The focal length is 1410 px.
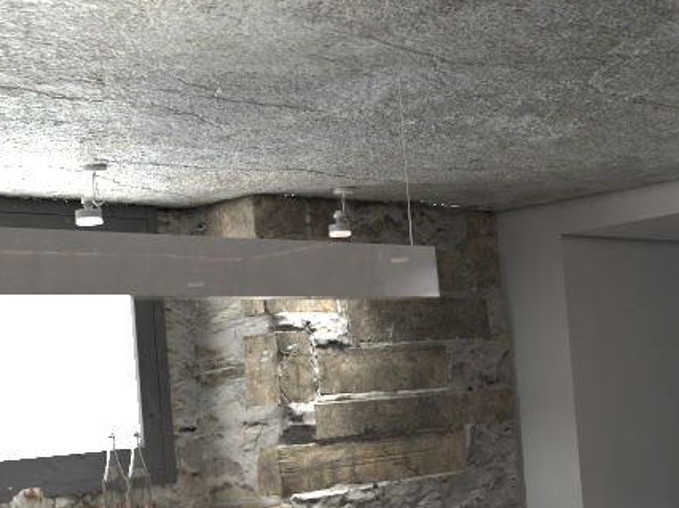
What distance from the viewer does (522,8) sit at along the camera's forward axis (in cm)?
278

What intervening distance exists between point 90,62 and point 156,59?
0.14 m

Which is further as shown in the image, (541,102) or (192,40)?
(541,102)

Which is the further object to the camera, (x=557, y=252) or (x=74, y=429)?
(x=557, y=252)

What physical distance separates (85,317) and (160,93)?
1.65 m

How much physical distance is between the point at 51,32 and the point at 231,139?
121 centimetres

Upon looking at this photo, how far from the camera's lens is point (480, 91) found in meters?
3.52

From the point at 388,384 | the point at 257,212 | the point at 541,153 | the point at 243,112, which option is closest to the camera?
the point at 243,112

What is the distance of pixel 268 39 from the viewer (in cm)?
289

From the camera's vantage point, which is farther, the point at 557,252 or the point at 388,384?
the point at 557,252

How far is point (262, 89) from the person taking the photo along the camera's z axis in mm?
3339

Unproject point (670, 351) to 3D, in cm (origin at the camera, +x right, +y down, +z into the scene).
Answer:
(146, 43, 616)

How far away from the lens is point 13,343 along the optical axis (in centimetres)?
457

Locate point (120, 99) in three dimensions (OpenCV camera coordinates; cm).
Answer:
(-50, -35, 333)

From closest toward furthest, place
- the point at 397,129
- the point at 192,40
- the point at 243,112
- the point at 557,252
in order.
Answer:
the point at 192,40
the point at 243,112
the point at 397,129
the point at 557,252

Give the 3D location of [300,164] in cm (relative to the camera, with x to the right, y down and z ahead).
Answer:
(-12, -27, 440)

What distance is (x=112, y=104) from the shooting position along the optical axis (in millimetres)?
3382

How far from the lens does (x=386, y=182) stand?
4.87 m

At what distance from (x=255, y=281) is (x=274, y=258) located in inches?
2.8

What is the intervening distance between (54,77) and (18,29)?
386 millimetres

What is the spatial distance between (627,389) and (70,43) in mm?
3636

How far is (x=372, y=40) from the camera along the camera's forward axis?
2.95 m

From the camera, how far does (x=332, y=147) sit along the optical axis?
413 cm
